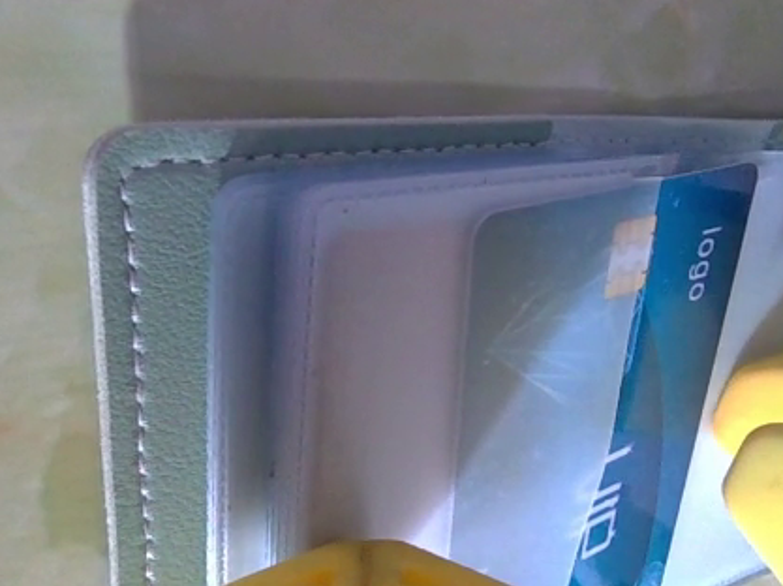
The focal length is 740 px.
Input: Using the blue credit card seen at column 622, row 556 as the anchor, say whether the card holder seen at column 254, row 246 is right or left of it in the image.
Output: left
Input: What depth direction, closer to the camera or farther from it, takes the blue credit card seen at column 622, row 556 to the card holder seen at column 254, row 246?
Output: closer
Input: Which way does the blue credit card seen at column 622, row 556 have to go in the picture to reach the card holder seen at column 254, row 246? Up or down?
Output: up
